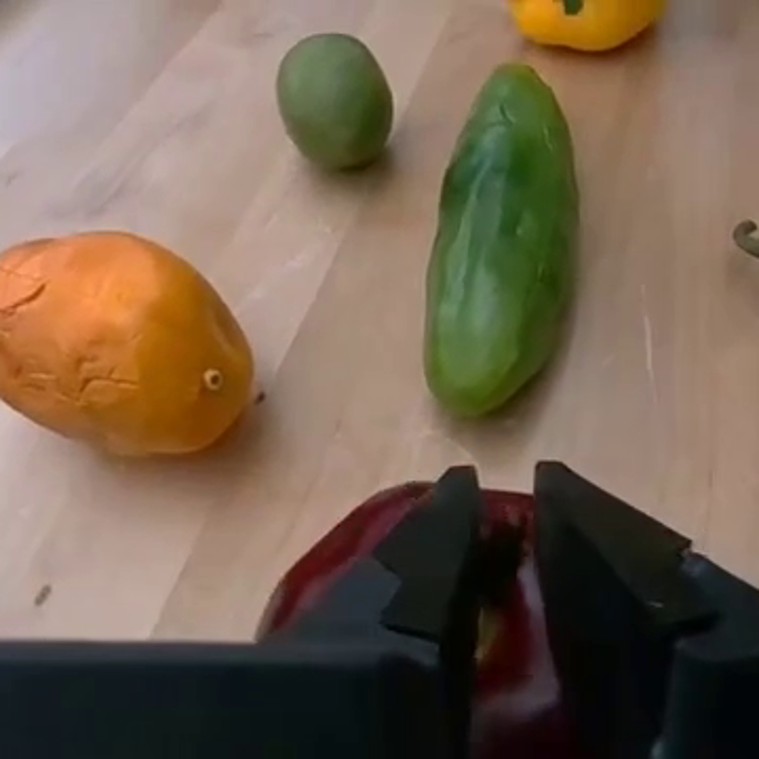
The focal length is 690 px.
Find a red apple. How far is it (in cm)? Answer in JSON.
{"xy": [519, 719], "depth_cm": 9.6}
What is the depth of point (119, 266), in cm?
18.1
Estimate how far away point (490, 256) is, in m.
0.200
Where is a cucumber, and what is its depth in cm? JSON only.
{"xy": [504, 256], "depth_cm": 20.0}
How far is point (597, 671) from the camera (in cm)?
7.5
